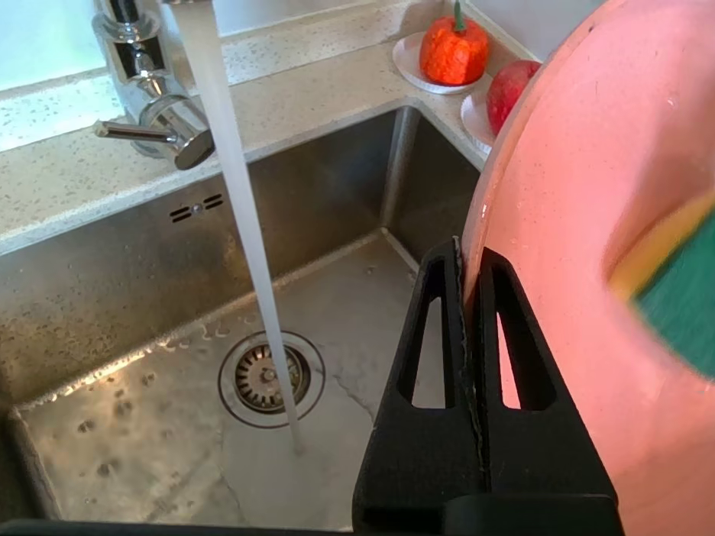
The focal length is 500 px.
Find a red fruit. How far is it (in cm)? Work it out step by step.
Position in the image: (507, 86)
Opposite edges: (488, 118), (524, 60)
Size in the image = √((524 − 488)² + (118 − 60)²) = 68 px
True size ≈ 7.5 cm
Distance from the camera = focal length × true size ÷ size in the image = 500 × 7.5 ÷ 68 = 55.1 cm
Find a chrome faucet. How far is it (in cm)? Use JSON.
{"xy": [168, 132], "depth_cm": 37.8}
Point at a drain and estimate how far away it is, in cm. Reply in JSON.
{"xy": [246, 376], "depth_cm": 56.8}
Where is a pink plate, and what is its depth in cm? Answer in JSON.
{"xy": [684, 100], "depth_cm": 17.5}
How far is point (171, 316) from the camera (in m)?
0.55
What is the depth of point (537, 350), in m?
0.10
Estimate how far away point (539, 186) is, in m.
0.15
